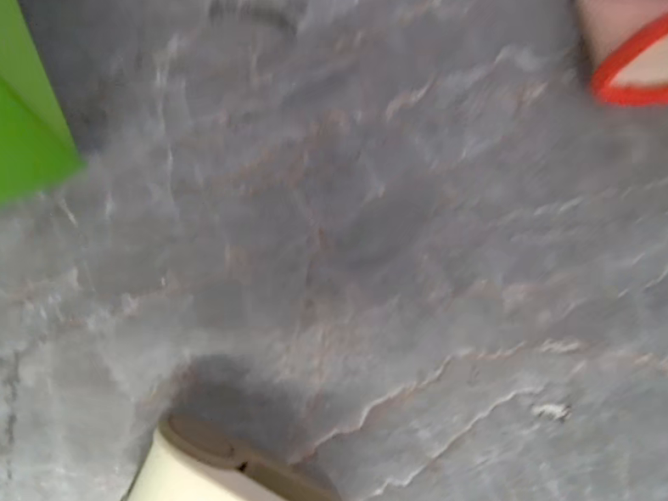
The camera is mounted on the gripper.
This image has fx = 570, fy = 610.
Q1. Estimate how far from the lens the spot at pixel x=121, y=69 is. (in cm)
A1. Depth: 16.8 cm.

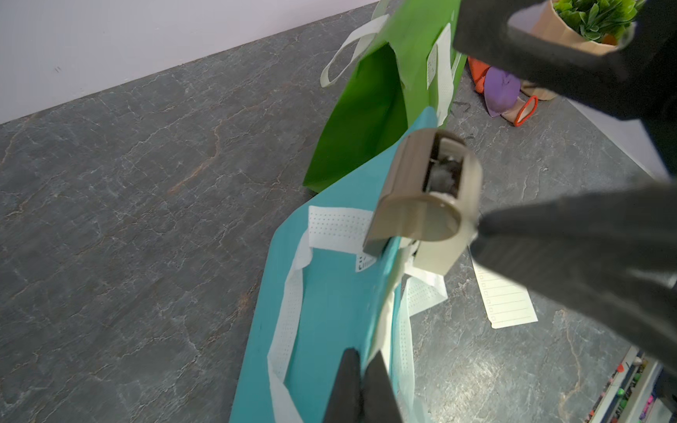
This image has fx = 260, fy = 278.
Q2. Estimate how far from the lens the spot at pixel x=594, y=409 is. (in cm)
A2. Depth: 29.9 cm.

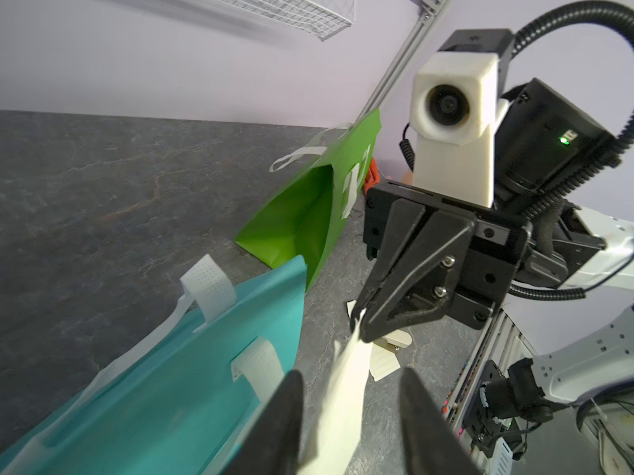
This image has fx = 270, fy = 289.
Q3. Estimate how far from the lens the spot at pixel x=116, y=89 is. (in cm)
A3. Depth: 48.0 cm.

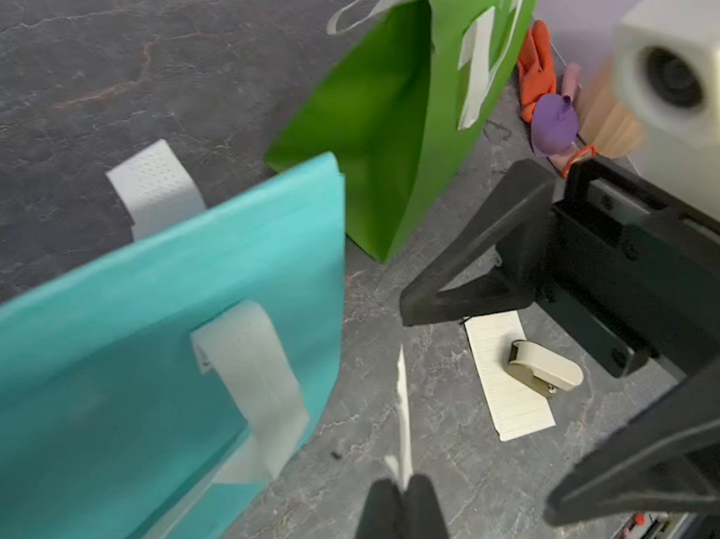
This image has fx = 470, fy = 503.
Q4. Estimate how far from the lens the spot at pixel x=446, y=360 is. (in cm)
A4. Depth: 44.5 cm.

